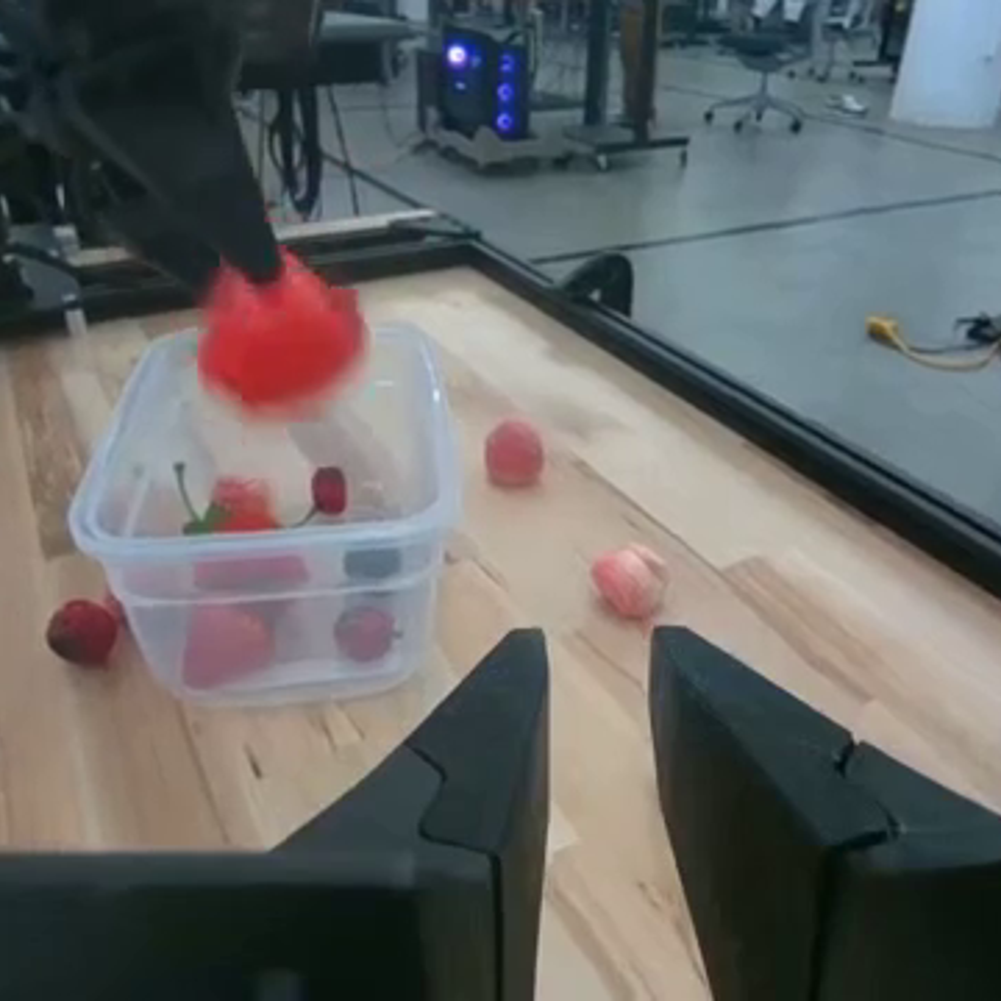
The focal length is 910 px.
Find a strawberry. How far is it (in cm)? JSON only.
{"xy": [84, 627], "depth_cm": 33.8}
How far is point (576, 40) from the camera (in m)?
4.75
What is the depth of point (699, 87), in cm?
564.8
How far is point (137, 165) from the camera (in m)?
0.27
